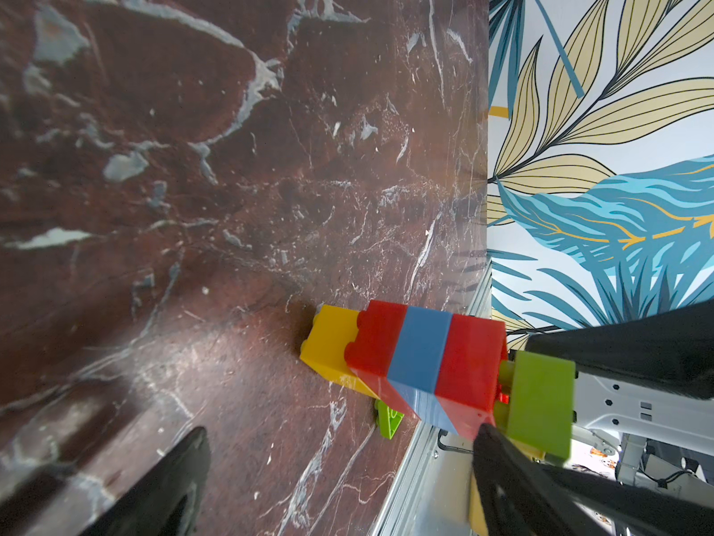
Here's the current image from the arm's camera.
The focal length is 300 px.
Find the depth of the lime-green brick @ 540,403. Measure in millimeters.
Around 111 millimeters

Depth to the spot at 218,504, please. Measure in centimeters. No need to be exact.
Around 13 centimeters

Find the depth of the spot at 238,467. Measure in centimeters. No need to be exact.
Around 14 centimeters

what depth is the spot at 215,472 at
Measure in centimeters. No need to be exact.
Around 13 centimeters

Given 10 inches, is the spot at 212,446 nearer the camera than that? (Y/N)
Y

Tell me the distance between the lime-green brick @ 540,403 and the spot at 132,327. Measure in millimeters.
Around 143 millimeters

